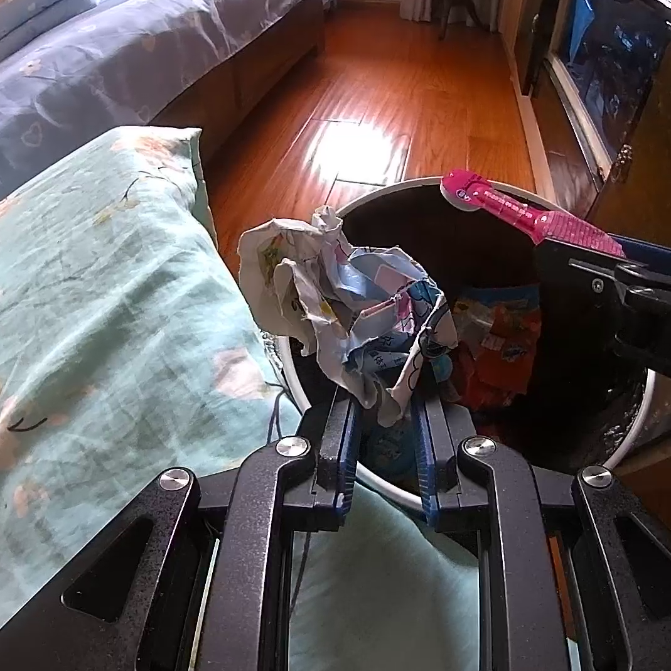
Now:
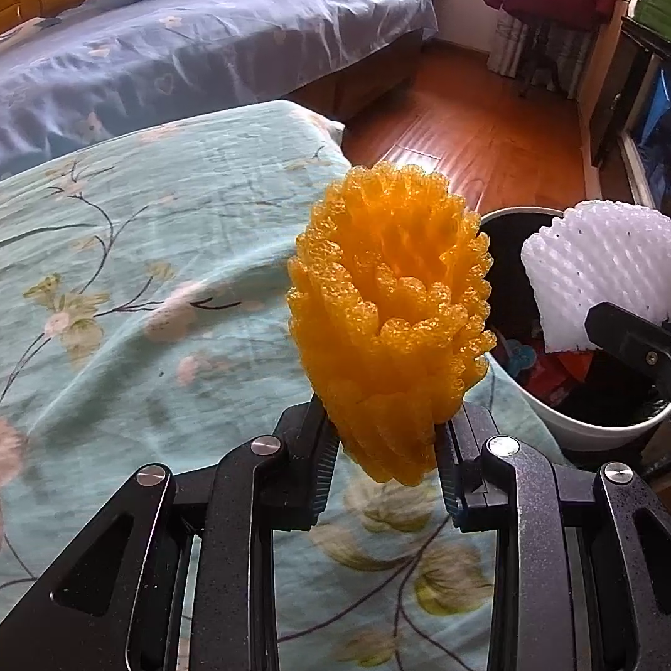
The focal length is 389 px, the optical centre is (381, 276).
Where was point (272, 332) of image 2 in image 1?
[75, 451]
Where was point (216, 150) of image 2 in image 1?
[41, 218]
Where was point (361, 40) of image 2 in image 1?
[248, 21]
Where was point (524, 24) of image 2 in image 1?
out of view
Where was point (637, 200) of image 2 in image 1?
[575, 124]
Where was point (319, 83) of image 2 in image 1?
[209, 78]
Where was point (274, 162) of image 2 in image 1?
[85, 218]
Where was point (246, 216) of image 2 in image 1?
[54, 301]
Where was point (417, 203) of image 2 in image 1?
moved
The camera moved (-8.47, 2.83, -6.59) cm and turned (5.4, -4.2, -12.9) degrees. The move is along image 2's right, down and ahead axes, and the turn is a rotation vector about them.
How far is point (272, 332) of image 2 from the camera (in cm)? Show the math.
Same point in image 1: (75, 451)
Lens distortion: too large to triangulate
Estimated depth ≈ 18.4 cm
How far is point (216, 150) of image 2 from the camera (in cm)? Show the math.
Same point in image 1: (41, 218)
Lens distortion: too large to triangulate
Estimated depth ≈ 28.8 cm
